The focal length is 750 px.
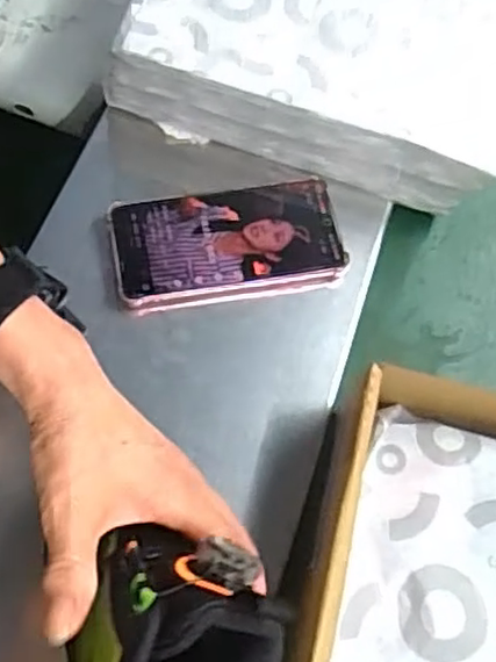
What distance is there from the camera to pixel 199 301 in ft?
1.749

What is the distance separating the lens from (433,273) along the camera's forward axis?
23.07 inches

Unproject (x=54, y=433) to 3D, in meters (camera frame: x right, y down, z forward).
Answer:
(-0.087, 0.044, 0.339)

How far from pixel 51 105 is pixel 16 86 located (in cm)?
3.7

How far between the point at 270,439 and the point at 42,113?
0.396 m

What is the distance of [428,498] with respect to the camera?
1.460 feet

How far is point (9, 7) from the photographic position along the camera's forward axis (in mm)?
683

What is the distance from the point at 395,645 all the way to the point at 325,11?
0.420m

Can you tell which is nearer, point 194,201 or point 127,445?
point 127,445

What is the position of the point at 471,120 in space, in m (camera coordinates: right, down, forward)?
(0.159, -0.153, 0.529)

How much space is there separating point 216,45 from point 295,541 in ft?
1.103

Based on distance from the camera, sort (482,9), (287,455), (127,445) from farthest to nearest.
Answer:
(482,9)
(287,455)
(127,445)

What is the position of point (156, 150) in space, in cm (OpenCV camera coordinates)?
(-7.6, -15.0, 59.7)

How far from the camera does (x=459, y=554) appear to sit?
436mm

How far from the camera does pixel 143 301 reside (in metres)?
0.513

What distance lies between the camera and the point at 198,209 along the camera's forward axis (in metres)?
0.536

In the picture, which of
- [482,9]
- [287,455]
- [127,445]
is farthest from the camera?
[482,9]

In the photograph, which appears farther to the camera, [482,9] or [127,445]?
[482,9]

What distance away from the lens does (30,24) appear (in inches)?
26.95

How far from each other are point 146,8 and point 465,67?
24.0cm

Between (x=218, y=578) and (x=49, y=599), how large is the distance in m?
0.068

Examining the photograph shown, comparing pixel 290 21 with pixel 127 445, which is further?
pixel 290 21

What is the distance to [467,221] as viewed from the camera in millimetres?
597
